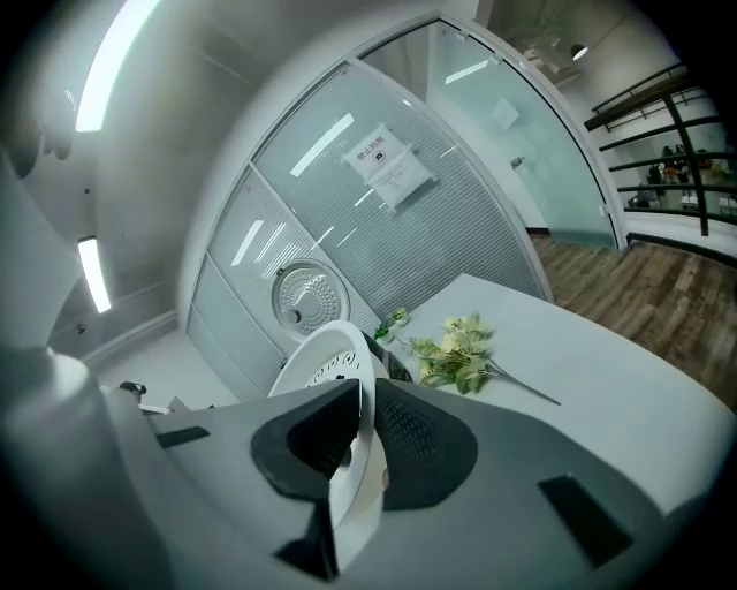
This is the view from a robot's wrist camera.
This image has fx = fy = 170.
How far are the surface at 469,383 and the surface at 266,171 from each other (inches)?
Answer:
65.7 in
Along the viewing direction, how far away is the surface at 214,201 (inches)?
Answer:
49.8 in
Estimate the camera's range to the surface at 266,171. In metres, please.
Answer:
1.068 m
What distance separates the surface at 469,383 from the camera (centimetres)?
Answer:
27.0 cm
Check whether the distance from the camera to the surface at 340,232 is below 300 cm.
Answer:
Yep
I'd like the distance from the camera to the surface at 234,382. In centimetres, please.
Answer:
229.9 cm
